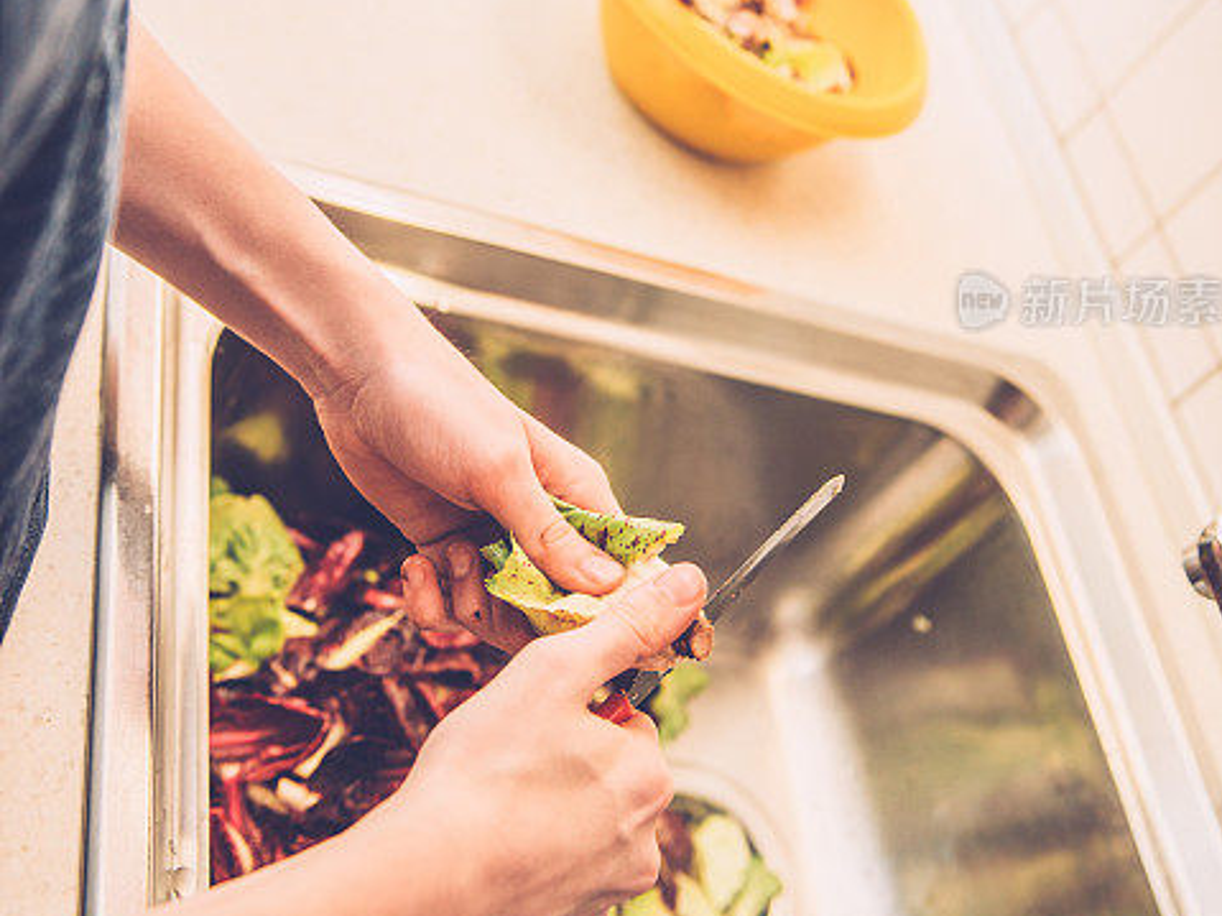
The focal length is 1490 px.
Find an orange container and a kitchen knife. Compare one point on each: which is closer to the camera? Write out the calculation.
Orange container: pixel (720, 67), depth ≈ 74.7 cm
Kitchen knife: pixel (743, 577), depth ≈ 58.1 cm
Depths: 58.1 < 74.7
Answer: kitchen knife
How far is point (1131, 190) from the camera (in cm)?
89.6
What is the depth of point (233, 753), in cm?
58.7
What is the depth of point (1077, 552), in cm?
77.2
